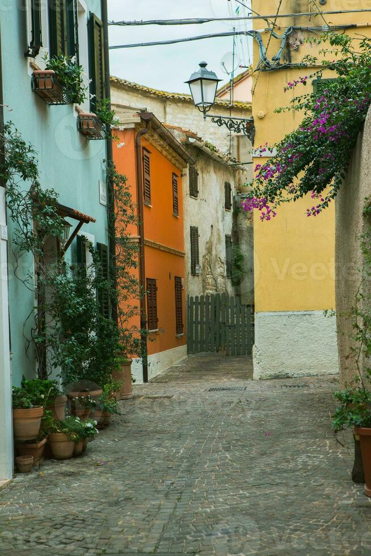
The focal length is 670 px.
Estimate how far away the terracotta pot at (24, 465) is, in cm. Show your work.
Edge pixels: (15, 463), (34, 463)
Actual size ≈ 16.9 cm
Apparent size = 34 − 15 = 19 px
Distance = focal length × actual size / apparent size = 670 × 16.9 / 19 = 595.9 cm
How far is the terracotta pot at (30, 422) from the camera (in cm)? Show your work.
Edge pixels: (28, 408), (28, 441)
Actual size ≈ 30.1 cm
Apparent size = 441 − 408 = 33 px
Distance = focal length × actual size / apparent size = 670 × 30.1 / 33 = 611.1 cm
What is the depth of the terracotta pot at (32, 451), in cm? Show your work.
Edge pixels: (16, 448), (45, 448)
Actual size ≈ 27.0 cm
Apparent size = 45 − 16 = 29 px
Distance = focal length × actual size / apparent size = 670 × 27.0 / 29 = 623.8 cm
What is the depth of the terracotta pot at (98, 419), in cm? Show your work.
Edge pixels: (98, 409), (98, 428)
Actual size ≈ 24.6 cm
Apparent size = 428 − 409 = 19 px
Distance = focal length × actual size / apparent size = 670 × 24.6 / 19 = 867.5 cm
